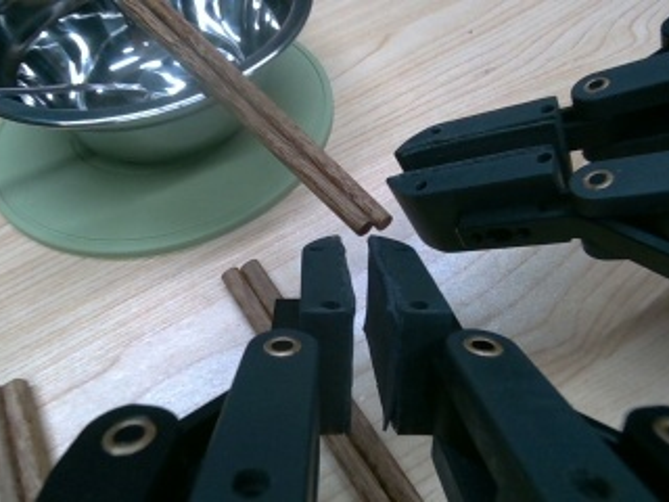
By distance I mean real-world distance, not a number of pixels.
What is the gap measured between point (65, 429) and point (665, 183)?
165 mm

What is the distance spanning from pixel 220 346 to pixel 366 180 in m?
0.088

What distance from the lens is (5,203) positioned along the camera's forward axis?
0.180m

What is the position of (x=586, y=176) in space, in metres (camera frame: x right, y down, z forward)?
(0.050, -0.015, 0.093)

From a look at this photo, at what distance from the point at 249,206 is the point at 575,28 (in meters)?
0.201

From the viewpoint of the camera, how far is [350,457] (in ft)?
0.410

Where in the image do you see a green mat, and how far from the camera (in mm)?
(149, 197), 180 mm

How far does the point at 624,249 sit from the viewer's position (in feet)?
0.296

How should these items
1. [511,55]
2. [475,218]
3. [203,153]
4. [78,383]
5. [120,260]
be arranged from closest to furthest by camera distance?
[475,218]
[78,383]
[120,260]
[203,153]
[511,55]

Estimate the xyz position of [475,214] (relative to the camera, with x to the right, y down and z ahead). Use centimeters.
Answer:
(3.3, -0.9, 10.8)

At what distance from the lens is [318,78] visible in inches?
8.71

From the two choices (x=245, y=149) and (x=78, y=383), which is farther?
(x=245, y=149)

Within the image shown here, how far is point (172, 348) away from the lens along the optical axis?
149mm

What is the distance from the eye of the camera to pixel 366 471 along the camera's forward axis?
0.124 m

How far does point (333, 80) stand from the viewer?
227 mm

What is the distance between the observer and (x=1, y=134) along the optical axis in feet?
0.667

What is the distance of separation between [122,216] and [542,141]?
0.490ft

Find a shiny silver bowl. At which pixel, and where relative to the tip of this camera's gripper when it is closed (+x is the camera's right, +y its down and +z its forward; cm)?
(126, 63), offset (-10.4, -9.8, 9.8)
